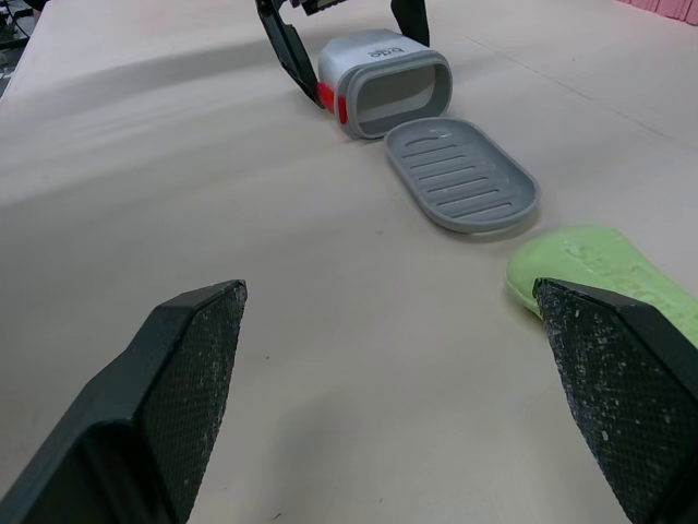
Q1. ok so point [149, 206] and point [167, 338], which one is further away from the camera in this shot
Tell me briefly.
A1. Depth comparison of point [149, 206] and point [167, 338]: the farther is point [149, 206].

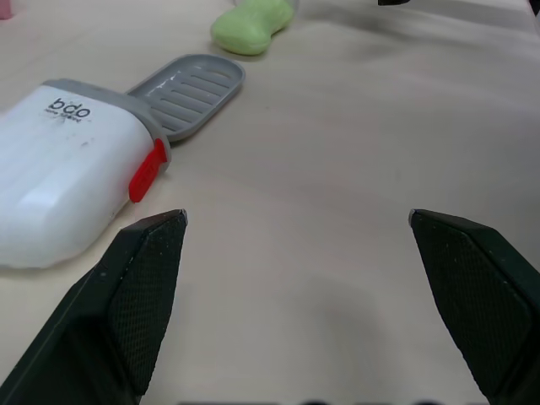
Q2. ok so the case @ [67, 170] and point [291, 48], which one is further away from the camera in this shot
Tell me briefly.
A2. Depth comparison of the case @ [67, 170] and point [291, 48]: the farther is point [291, 48].

